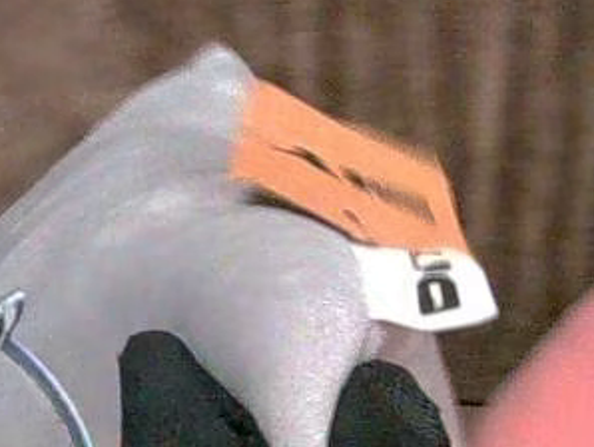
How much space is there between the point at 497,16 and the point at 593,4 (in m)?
0.045

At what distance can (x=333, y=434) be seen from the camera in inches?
2.88

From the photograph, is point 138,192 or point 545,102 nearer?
point 138,192

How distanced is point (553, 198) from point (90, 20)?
24.9cm

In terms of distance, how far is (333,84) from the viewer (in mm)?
422

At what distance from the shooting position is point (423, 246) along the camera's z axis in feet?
0.382

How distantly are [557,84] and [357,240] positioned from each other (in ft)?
1.133

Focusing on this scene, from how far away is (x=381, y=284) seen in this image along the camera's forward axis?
0.339 feet

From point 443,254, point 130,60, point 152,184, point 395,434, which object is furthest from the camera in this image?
point 130,60

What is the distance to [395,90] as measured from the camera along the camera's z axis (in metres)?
0.427

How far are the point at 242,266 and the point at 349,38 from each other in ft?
1.097

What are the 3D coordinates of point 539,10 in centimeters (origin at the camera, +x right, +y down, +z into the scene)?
(11.6, -10.2, 42.2)

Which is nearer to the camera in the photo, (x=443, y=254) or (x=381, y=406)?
(x=381, y=406)

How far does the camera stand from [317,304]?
0.286 ft

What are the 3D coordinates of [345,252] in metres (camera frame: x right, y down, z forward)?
(0.006, 0.004, 0.103)

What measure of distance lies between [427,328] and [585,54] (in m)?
0.354

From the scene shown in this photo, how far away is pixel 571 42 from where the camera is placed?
0.424m

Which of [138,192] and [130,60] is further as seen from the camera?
[130,60]

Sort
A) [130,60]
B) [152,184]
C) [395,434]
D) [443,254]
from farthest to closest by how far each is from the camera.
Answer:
[130,60] → [152,184] → [443,254] → [395,434]

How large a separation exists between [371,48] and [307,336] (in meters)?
0.354

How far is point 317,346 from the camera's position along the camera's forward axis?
81mm

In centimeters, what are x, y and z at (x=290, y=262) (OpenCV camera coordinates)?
(-0.1, 0.5, 9.6)

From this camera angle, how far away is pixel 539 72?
427 millimetres
